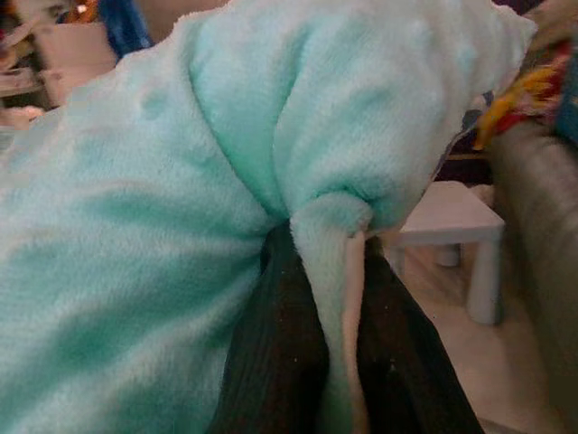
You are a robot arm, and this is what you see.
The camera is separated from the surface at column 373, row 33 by 8.3 cm.
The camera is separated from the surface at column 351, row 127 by 7.5 cm.
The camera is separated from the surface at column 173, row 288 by 7.6 cm.
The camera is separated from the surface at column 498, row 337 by 87.9 cm.
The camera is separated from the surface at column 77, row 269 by 7.1 cm.
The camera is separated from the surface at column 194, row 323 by 7.7 cm.
